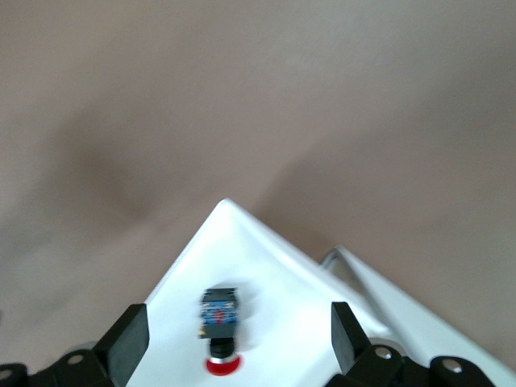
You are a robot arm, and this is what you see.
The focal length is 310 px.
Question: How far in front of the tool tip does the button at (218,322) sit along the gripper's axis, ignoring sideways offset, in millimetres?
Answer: 134mm

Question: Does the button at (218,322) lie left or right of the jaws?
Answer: Left

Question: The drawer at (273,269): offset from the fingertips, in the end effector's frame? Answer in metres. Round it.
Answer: Right 0.03m; down 0.04m; forward 0.16m

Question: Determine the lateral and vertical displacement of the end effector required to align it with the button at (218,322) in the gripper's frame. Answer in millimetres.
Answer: Left 28mm; down 83mm

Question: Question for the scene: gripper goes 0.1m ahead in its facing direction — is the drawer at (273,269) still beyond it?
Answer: Yes

